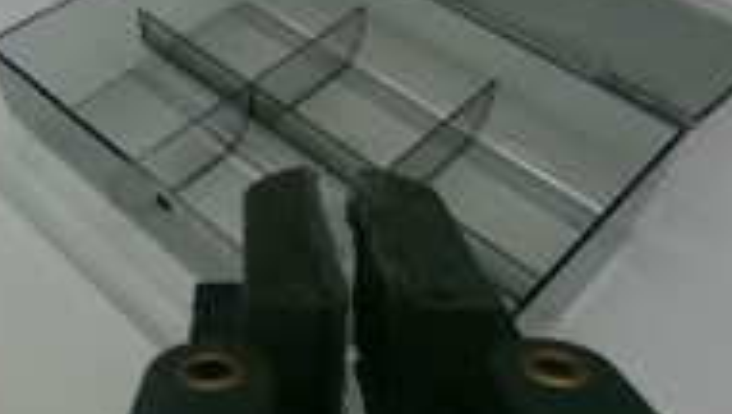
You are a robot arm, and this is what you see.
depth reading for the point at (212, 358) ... 7.3 cm.
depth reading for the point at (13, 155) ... 28.5 cm.
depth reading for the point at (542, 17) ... 35.1 cm.
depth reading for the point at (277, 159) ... 28.8 cm.
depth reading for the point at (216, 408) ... 6.7 cm.
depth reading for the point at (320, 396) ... 8.0 cm.
